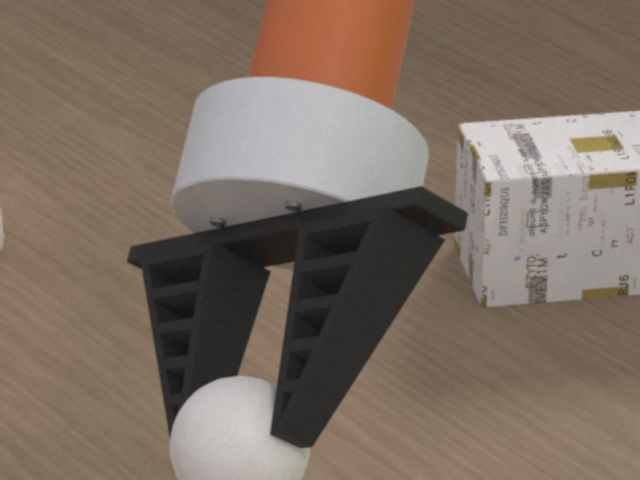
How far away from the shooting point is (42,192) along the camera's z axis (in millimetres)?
1253

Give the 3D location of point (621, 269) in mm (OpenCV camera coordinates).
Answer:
(152, 15, 1141)

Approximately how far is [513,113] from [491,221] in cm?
23.7

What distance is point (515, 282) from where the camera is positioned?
1135mm

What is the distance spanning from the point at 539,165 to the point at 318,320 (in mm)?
497

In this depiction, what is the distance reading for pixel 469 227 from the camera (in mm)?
1154

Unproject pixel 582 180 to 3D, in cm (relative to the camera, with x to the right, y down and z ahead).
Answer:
(12.9, -2.9, 111.3)

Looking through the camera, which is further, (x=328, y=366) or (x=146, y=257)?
(x=146, y=257)

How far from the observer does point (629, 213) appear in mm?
1127

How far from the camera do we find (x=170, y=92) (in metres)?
1.369

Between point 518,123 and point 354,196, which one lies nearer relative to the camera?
point 354,196

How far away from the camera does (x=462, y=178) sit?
3.811 feet

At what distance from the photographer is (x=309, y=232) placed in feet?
2.106

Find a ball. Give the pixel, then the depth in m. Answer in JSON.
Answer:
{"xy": [232, 435], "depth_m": 0.628}

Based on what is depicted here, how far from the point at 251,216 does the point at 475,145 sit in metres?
0.485

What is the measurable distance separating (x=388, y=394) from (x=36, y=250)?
0.231m

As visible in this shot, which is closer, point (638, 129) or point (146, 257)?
point (146, 257)

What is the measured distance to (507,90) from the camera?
137.0 cm
